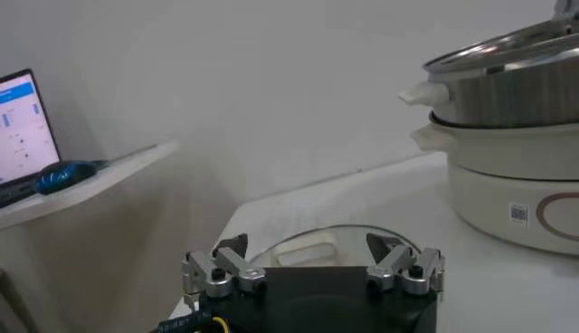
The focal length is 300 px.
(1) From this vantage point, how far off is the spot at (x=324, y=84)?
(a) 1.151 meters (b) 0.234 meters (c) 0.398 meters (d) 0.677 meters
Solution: (d) 0.677 meters
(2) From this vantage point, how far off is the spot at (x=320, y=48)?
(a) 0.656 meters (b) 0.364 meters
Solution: (a) 0.656 meters
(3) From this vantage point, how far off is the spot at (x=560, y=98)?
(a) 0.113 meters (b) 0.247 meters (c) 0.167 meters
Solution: (b) 0.247 meters
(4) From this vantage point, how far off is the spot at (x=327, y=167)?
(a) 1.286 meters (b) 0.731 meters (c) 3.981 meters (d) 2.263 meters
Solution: (b) 0.731 meters
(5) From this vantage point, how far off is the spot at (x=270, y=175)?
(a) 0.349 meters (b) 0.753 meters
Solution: (b) 0.753 meters
